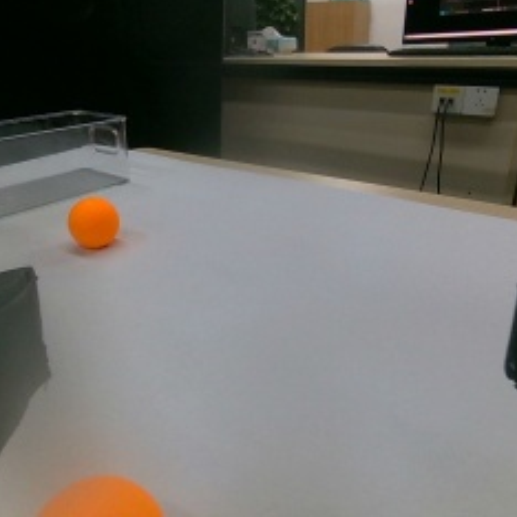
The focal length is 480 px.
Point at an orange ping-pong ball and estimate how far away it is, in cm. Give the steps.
Pixel: (98, 496)
Edge pixels: (56, 496), (151, 496)
Span in pixels = 151 − 56 = 95 px
Actual span ≈ 2.6 cm
Depth = focal length × actual span / span in pixels = 480 × 2.6 / 95 = 13.1 cm
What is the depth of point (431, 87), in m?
1.42
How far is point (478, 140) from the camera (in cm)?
139.4
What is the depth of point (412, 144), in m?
1.51
